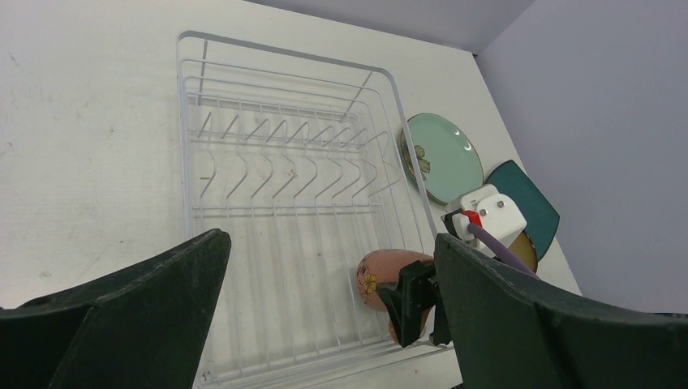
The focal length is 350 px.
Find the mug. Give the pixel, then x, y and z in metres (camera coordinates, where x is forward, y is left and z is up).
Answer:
(380, 275), at (0.411, -0.045, -0.089)

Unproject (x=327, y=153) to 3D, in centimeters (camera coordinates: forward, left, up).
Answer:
(57.2, 2.4, 7.4)

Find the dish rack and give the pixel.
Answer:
(284,57)

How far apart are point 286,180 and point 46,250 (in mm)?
286

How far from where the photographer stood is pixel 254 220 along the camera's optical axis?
1.542 ft

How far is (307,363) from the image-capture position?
0.43m

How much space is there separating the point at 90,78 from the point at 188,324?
0.47 metres

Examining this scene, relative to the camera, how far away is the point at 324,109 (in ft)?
1.99

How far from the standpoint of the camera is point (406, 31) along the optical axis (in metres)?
0.81

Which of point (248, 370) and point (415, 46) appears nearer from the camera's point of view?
point (248, 370)

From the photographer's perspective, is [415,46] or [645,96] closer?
[645,96]

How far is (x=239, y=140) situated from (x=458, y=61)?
0.63 metres

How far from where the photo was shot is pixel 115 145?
1.403 feet

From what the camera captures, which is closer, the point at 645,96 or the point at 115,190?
the point at 115,190

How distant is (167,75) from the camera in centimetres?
49.8

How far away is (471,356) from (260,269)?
0.37m

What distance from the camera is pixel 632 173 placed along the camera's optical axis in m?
0.68

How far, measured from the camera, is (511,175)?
743 mm

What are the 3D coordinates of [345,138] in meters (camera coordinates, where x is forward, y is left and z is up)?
(0.601, -0.005, 0.102)
